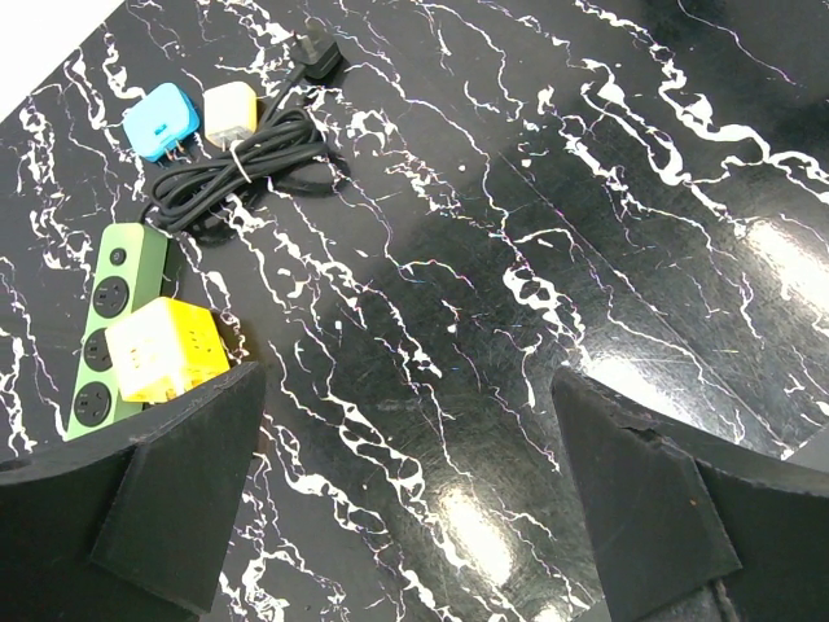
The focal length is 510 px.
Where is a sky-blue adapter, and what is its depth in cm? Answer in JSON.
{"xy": [162, 121], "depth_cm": 46.1}
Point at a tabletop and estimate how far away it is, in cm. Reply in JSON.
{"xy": [518, 259], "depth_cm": 36.7}
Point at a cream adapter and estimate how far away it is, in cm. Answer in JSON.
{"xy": [233, 113], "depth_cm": 43.0}
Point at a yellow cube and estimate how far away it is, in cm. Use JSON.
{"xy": [167, 363], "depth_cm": 36.1}
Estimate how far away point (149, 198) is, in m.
0.432
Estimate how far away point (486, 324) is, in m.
0.365
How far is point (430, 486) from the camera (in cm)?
35.4
